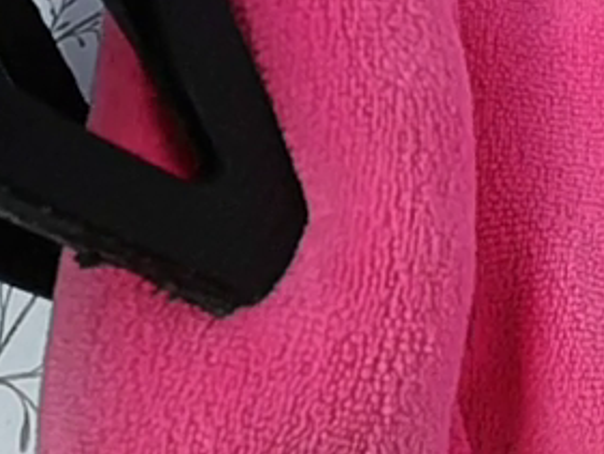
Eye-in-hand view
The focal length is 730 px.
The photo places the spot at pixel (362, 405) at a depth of 89mm.
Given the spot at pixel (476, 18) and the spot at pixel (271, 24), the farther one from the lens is the spot at pixel (476, 18).
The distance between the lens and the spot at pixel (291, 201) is 89mm.
